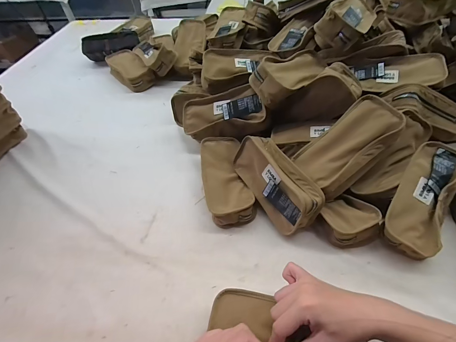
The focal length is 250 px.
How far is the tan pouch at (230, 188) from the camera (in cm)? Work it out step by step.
Edge pixels: (219, 137), (235, 225)
Actual size ≈ 18.1 cm
Apparent size = √((235 − 219)² + (225 − 137)²) = 89 px
Depth = focal length × actual size / apparent size = 250 × 18.1 / 89 = 50.8 cm
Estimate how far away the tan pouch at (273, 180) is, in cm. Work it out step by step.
Edge pixels: (239, 148), (312, 222)
Actual size ≈ 19.1 cm
Apparent size = √((312 − 239)² + (222 − 148)²) = 104 px
Depth = focal length × actual size / apparent size = 250 × 19.1 / 104 = 45.9 cm
